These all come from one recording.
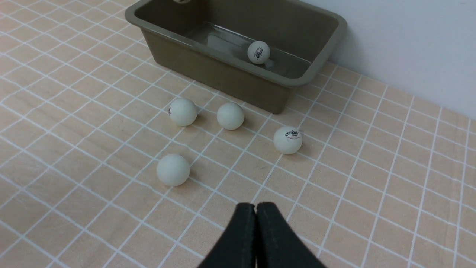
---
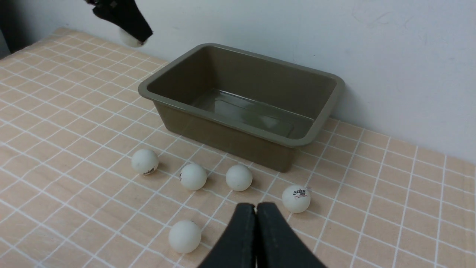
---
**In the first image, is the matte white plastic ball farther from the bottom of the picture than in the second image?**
Yes.

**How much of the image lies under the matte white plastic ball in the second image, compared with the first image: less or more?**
Less.

